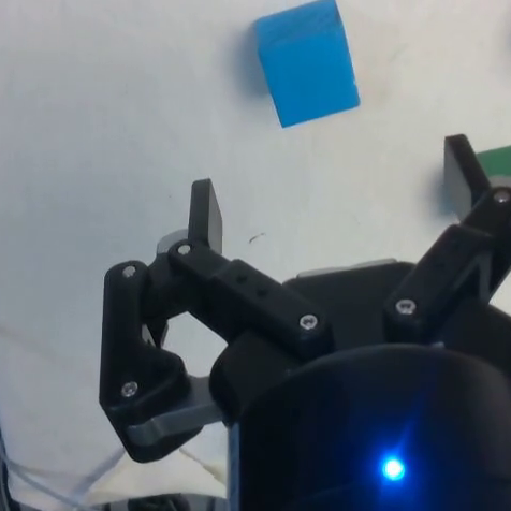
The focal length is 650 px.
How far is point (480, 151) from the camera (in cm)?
46.1
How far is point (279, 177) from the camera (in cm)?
47.7
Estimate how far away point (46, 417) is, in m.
0.661
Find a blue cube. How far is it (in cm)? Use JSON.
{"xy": [304, 54], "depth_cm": 36.6}
